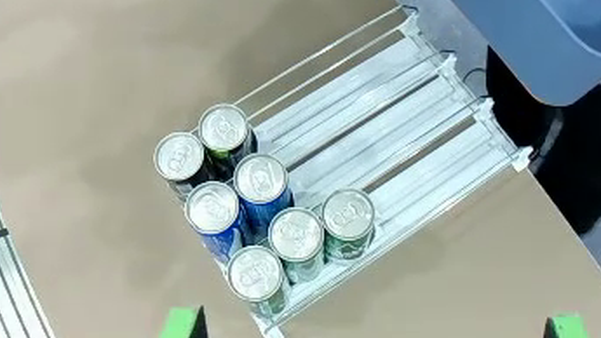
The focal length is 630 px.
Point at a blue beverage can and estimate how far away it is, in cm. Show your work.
Location: (211, 204)
Edge pixels: (199, 233), (240, 206)
Apparent size = sqrt((240 - 199)**2 + (233 - 206)**2) = 49 px
True size ~ 4.6 cm
Distance = focal length * true size / apparent size = 630 * 4.6 / 49 = 59.1 cm
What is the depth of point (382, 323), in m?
0.683
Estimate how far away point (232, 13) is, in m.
0.820
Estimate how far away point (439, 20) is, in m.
1.903
